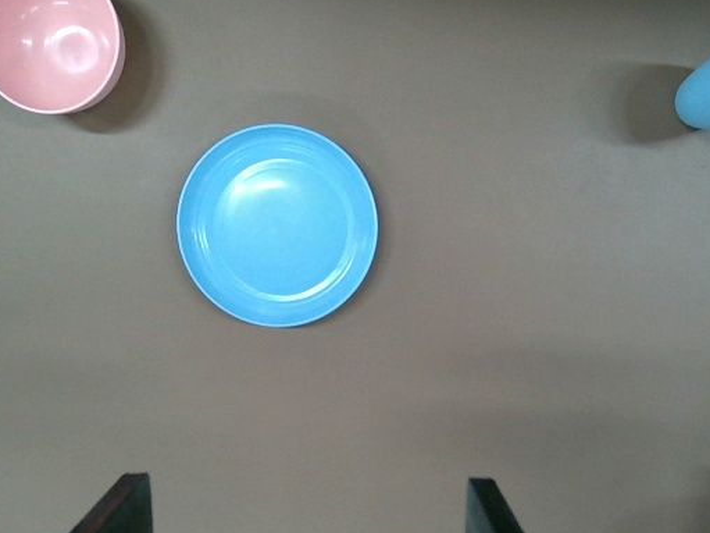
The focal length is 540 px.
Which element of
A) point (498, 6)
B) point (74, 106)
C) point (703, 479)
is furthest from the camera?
point (703, 479)

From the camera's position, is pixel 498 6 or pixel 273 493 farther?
pixel 273 493

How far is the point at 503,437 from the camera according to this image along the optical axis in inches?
22.72

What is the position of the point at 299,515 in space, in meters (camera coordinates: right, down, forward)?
(-0.062, 0.279, 0.586)

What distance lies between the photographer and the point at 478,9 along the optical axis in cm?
53.9

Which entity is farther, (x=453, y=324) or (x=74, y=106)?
(x=453, y=324)

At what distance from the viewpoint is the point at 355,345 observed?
0.569m

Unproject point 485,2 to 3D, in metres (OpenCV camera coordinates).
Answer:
(0.128, -0.258, 0.539)

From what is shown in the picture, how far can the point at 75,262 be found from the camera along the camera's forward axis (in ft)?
1.844

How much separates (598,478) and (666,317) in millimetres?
189

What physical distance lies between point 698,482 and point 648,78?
435 mm

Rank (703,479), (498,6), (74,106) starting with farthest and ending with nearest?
(703,479) → (498,6) → (74,106)

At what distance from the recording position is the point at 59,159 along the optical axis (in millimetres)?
553

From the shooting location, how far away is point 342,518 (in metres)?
0.586

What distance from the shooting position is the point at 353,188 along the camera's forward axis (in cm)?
54.3

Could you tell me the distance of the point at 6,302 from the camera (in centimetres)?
56.6

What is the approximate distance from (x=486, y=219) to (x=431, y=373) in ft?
0.564

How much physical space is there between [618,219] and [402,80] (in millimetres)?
263

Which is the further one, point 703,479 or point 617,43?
point 703,479

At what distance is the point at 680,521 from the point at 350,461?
1.231ft

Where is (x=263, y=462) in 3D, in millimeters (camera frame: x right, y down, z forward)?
(-101, 216, 581)

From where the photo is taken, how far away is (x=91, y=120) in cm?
54.9

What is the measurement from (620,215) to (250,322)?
1.296 ft
